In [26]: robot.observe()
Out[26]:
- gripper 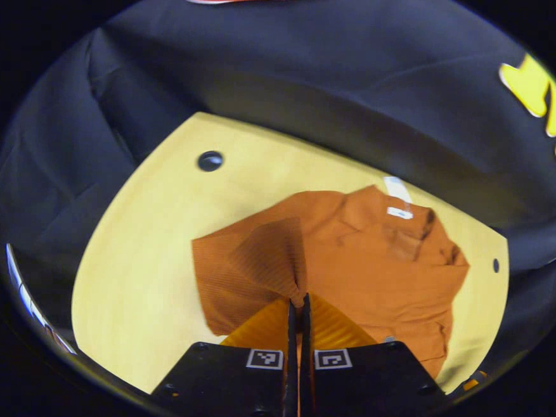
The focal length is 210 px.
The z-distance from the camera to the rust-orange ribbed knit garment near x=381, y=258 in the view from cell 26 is 0.34 m.
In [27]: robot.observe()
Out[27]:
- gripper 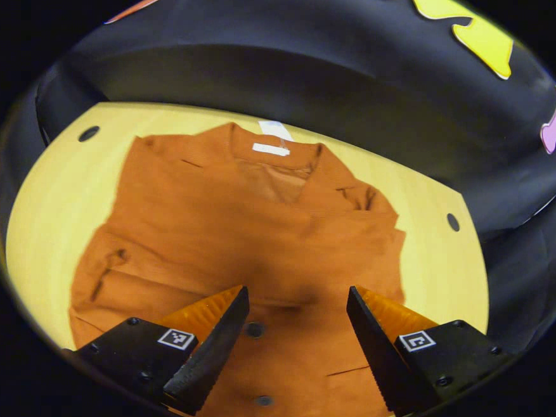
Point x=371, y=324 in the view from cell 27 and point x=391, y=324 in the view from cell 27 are 0.01 m apart.
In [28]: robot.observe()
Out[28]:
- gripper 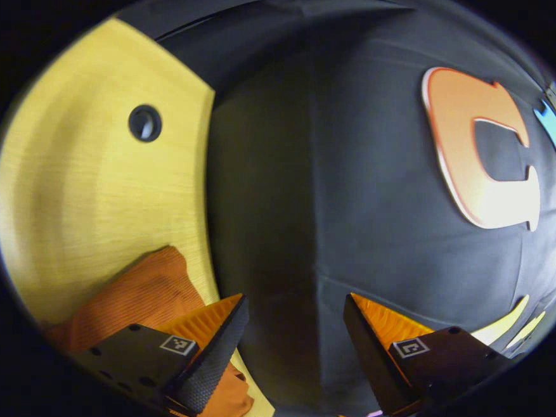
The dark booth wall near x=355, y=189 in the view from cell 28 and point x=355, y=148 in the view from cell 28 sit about 0.05 m from each other.
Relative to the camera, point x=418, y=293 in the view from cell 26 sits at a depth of 0.30 m.
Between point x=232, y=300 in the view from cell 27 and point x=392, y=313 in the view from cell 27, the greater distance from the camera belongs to point x=232, y=300 in the view from cell 27.
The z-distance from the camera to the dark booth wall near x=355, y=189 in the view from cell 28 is 0.19 m.
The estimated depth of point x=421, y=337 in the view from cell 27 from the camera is 0.05 m.
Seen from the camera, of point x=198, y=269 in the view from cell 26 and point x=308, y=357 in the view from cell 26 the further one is point x=198, y=269 in the view from cell 26.
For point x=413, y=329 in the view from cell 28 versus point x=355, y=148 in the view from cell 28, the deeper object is point x=355, y=148 in the view from cell 28.
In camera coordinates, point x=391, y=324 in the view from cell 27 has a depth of 0.08 m.
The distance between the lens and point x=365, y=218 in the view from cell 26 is 0.37 m.
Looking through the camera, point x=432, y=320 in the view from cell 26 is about 0.26 m away.
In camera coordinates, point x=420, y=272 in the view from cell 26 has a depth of 0.32 m.
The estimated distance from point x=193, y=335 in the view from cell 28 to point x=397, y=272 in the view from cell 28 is 0.20 m.
